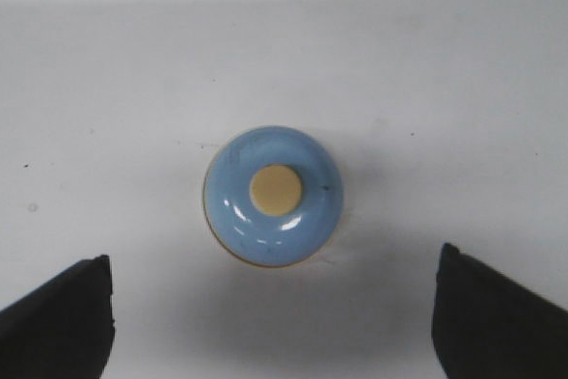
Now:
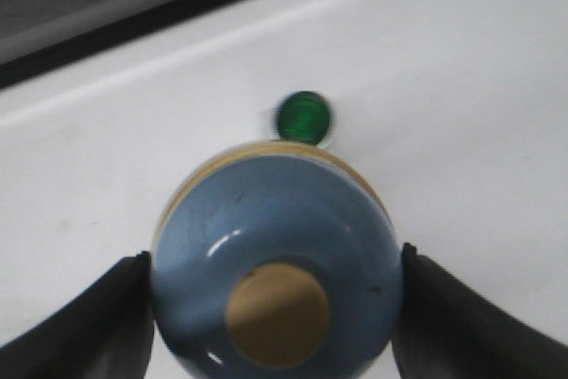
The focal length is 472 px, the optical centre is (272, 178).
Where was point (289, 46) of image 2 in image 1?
out of view
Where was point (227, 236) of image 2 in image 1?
moved
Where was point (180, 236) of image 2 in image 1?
moved
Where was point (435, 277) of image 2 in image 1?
on the gripper
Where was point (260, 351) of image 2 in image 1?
moved
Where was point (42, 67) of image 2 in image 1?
out of view
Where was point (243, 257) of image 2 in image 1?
moved
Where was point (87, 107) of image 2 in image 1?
[417, 3]
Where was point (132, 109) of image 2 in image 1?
[465, 22]
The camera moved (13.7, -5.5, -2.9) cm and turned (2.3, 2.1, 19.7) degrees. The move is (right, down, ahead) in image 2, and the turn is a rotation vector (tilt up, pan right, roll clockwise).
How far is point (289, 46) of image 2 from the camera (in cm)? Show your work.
Same point in image 1: out of view, so can't triangulate
Estimated depth ~ 27.6 cm
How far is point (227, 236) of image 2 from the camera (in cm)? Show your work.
Same point in image 1: it moved, so can't triangulate
Estimated depth ~ 9.1 cm
